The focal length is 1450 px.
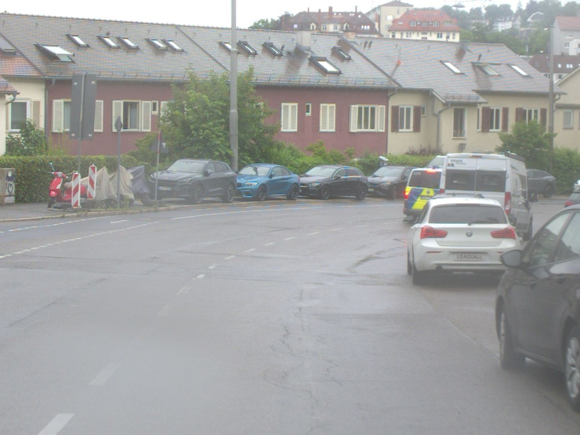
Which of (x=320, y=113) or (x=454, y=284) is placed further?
(x=320, y=113)

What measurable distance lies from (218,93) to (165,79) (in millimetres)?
5886

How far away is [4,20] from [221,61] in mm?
11366

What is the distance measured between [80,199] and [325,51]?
36.2 meters

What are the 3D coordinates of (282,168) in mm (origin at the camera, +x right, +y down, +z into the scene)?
(-278, -1934, 57078)

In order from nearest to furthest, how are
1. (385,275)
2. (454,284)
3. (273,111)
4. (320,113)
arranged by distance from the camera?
(454,284)
(385,275)
(273,111)
(320,113)

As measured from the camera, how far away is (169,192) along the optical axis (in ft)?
162

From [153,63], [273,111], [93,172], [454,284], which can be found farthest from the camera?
[153,63]

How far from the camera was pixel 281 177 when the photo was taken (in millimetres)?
56808

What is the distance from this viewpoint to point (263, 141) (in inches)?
2436

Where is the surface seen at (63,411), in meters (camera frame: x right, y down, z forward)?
(-1.52, 1.30, 9.72)

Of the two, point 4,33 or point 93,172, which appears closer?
point 93,172

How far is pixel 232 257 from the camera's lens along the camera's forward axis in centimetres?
2868

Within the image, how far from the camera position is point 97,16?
71.1 m

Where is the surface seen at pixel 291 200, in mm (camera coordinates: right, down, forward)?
(68, -669, 56618)

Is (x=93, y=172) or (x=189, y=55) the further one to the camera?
(x=189, y=55)

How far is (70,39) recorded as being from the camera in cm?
6739

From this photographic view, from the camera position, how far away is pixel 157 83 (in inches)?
2691

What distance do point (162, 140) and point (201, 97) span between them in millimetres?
3718

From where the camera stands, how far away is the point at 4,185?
45444 mm

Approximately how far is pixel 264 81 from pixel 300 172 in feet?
18.0

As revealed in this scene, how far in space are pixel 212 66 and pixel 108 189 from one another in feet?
89.3

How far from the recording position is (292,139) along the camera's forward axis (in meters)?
62.2
